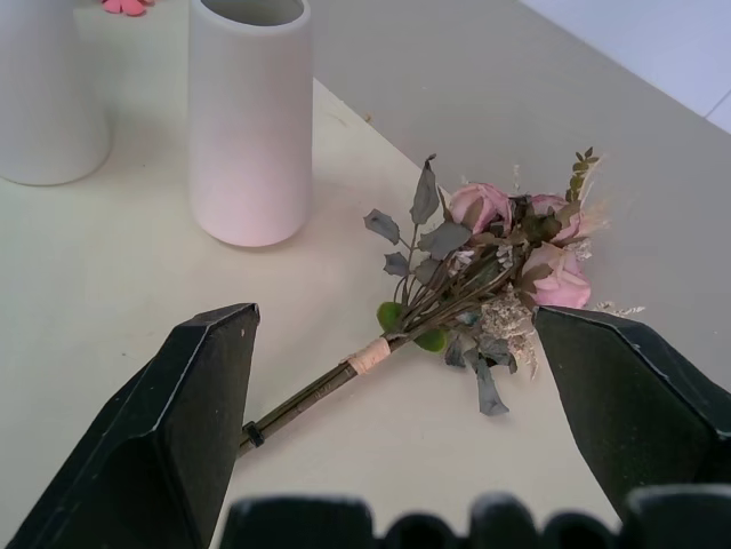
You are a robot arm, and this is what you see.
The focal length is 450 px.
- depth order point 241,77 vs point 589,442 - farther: point 241,77
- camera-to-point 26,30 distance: 226 mm
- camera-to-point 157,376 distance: 65 mm
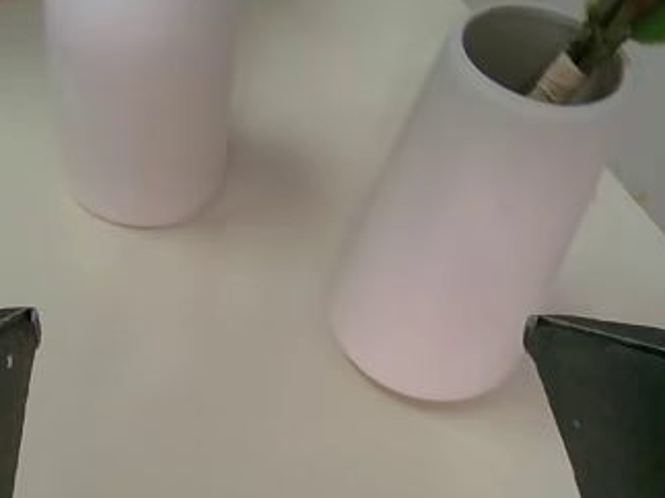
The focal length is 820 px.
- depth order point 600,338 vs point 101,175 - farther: point 101,175
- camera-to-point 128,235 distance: 351 mm
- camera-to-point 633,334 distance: 88 mm
